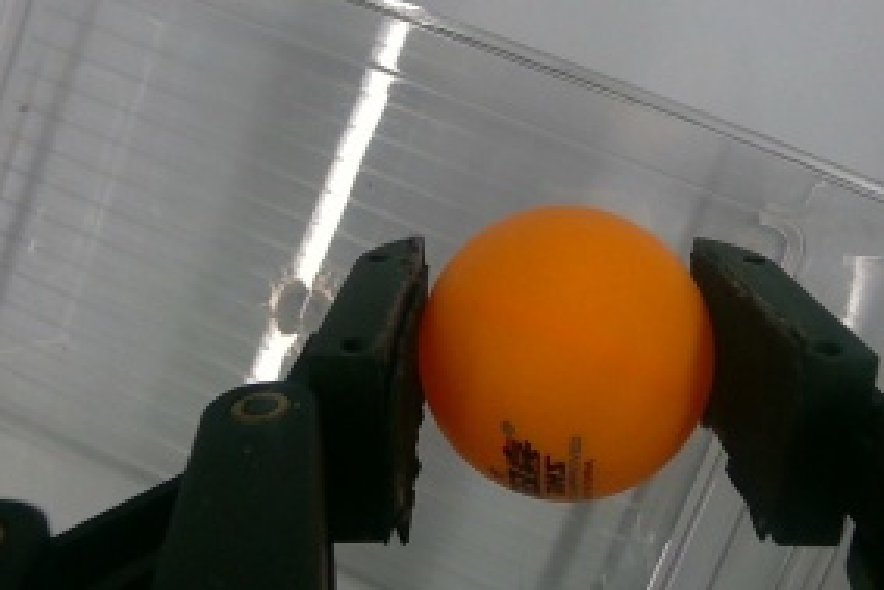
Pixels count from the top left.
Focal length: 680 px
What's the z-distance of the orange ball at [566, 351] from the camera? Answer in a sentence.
In camera coordinates, the orange ball at [566, 351] has a depth of 2.8 in.
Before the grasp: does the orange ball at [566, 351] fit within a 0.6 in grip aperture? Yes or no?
no
